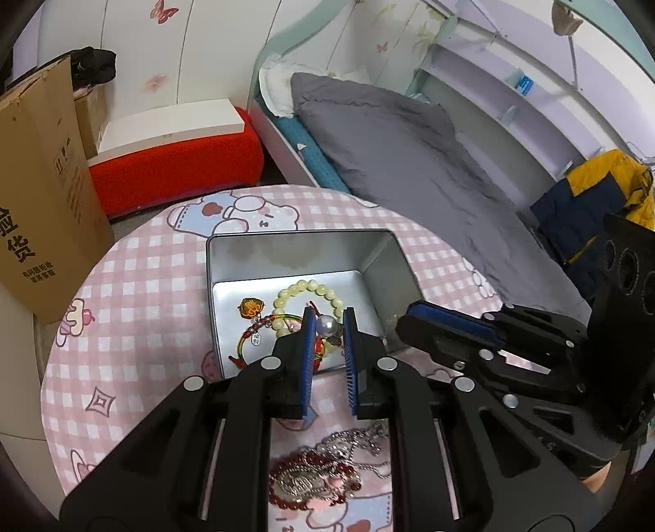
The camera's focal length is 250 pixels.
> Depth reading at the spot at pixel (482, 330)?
about 11.3 centimeters
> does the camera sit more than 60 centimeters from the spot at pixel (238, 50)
yep
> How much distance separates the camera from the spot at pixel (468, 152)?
about 138.9 centimeters
